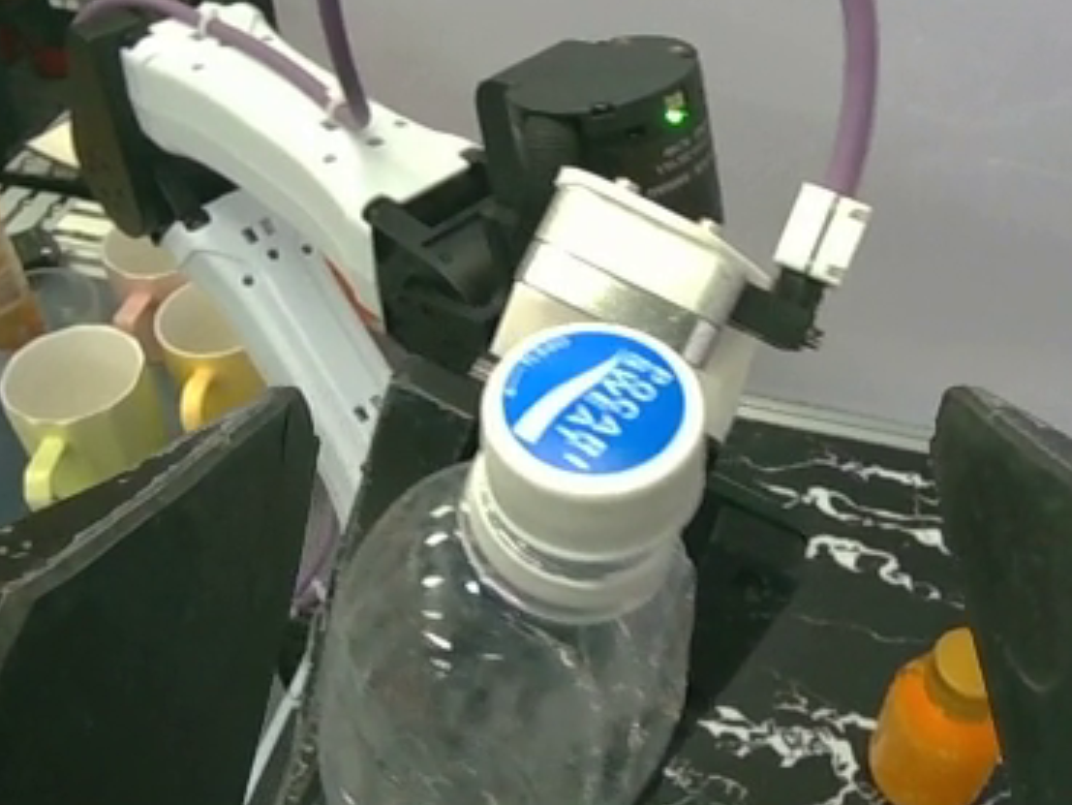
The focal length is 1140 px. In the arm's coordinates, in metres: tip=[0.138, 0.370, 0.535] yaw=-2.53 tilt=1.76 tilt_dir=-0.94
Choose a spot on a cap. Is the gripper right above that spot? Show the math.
Cap: pixel (588, 483)
Where the gripper would land: (613, 404)
Error right in the image ≈ -0.003 m
Error up in the image ≈ -0.011 m
Image right, in the arm's axes = (cos(yaw), sin(yaw)) = (cos(-2.53), sin(-2.53)) = (-0.819, -0.574)
Image up, in the arm's axes = (-sin(yaw), cos(yaw)) = (0.574, -0.819)
Move = error right · image right + error up · image up = -0.003 · (-0.819, -0.574) + (-0.011) · (0.574, -0.819) = (-0.004, 0.011) m
Goal = tip + move = (0.138, 0.370) + (-0.004, 0.011) = (0.134, 0.381) m
Distance to move = √((-0.004)² + 0.011²) = 0.012 m
Lined up (within 0.02 m)? 0.012 < 0.02, so yes
